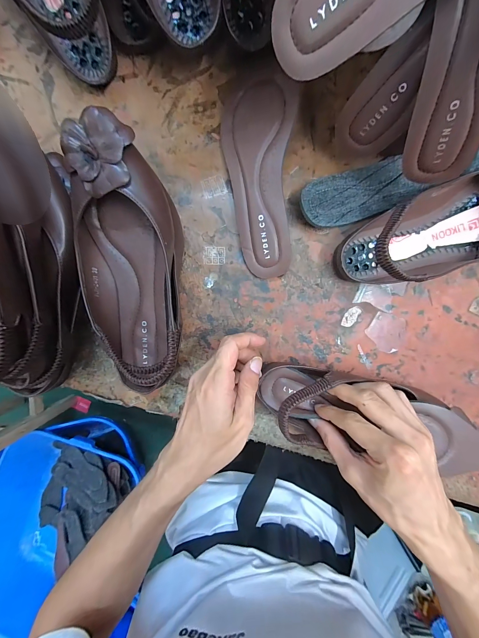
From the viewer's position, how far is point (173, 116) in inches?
11.35

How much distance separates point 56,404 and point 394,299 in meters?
1.161

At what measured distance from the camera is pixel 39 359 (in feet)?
0.733

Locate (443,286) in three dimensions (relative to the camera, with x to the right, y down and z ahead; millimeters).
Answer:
(241, -39, 303)

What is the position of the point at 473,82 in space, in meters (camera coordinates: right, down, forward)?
(0.161, -0.162, 0.176)

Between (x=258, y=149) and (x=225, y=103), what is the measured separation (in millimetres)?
68

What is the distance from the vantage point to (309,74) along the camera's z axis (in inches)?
6.68

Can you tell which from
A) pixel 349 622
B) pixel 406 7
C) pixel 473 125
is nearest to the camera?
pixel 406 7

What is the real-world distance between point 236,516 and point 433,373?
315mm

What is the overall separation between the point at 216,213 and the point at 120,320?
0.160 metres

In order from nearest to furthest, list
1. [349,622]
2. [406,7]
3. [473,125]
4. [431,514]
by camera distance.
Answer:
[406,7], [473,125], [431,514], [349,622]

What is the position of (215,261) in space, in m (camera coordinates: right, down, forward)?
(-0.029, -0.067, 0.302)

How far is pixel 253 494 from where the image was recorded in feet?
1.132

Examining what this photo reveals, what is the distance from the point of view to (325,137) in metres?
0.286

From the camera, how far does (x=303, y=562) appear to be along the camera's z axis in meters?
0.313

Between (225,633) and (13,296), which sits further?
(225,633)

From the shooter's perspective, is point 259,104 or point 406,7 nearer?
point 406,7

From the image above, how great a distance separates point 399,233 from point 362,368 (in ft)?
0.530

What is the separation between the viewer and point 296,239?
29.9 cm

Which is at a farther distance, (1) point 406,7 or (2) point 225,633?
(2) point 225,633

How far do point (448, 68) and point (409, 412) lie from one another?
0.881 ft

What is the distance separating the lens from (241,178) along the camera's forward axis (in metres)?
0.279

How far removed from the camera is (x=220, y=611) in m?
0.255
